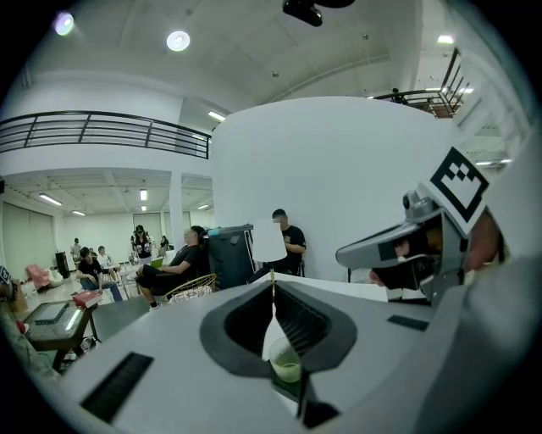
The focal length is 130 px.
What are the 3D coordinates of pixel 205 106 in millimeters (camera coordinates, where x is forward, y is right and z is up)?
(3206, -2255, 3767)

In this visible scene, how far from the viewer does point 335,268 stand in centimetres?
133.6

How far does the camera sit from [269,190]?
1843 mm

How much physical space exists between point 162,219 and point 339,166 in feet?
25.928

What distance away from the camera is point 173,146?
2.309 meters

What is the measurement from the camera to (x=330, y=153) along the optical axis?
1.299 metres

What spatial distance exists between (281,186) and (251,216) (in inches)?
28.51

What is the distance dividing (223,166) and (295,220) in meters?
2.007

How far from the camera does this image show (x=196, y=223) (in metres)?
6.681

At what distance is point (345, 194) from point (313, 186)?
383 mm

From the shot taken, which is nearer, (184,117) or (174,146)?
(174,146)

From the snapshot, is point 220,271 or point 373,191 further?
point 220,271

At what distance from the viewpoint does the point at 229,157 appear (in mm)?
2422

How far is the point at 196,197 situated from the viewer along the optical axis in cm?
505.0

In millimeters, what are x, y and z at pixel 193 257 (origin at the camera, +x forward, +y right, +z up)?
(1350, -939, -475)

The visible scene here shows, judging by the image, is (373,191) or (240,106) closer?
(373,191)

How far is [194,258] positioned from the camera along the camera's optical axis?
1.355 m
